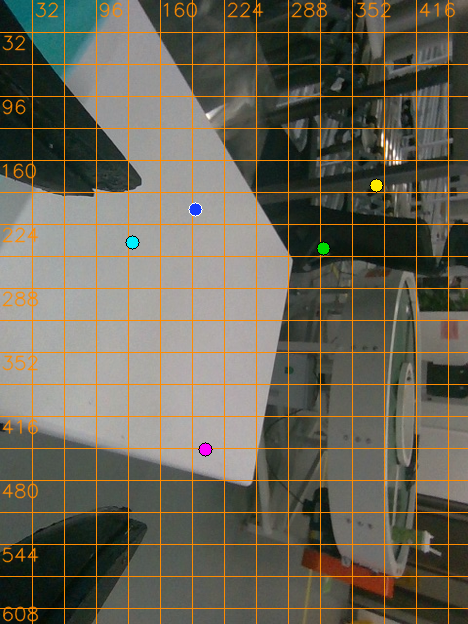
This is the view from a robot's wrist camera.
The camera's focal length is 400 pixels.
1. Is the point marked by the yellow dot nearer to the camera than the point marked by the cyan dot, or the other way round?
the point marked by the cyan dot
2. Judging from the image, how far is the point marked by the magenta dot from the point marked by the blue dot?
35.5 cm
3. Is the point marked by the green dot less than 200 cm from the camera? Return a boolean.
true
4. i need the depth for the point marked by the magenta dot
59.0 cm
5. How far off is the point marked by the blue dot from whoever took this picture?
57.0 cm
